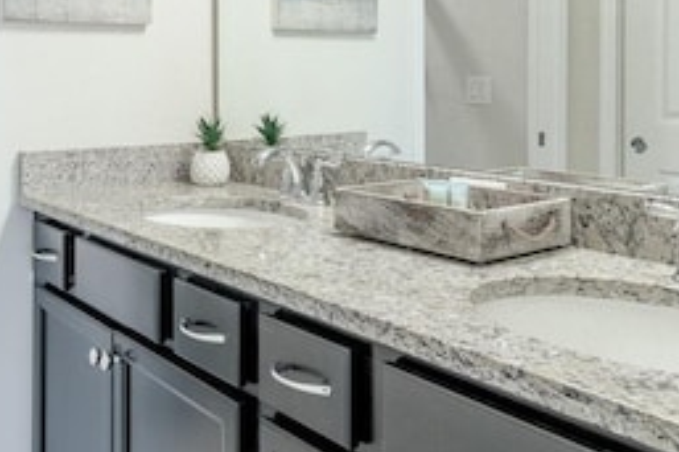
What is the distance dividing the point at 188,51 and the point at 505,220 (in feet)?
3.96

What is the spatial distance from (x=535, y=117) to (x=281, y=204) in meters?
0.62

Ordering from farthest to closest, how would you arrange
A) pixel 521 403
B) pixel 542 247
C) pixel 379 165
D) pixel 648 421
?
pixel 379 165
pixel 542 247
pixel 521 403
pixel 648 421

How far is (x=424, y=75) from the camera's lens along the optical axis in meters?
1.87

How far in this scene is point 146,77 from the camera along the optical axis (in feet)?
7.20

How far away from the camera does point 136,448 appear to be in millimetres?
1634

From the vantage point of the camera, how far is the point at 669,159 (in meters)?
1.44

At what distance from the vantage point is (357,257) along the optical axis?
1.40 meters

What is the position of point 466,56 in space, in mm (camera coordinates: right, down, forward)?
(262, -357, 1762)

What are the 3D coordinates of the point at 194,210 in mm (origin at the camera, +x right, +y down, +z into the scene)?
(-329, -39, 1879)

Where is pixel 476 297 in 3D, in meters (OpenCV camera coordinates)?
(0.19, 0.09, 1.22)

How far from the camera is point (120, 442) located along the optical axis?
1.69 meters

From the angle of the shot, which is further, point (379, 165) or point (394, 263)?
point (379, 165)

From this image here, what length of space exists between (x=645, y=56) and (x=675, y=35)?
6 cm

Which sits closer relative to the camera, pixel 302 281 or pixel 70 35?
pixel 302 281

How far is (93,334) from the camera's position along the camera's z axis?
1765mm

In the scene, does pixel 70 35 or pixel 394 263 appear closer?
pixel 394 263

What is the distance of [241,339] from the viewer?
133cm

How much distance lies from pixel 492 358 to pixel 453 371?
71 mm

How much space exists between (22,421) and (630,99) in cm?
159

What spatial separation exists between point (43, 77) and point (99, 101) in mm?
162

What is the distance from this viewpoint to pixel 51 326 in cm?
197

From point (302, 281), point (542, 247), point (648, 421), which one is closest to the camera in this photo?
point (648, 421)
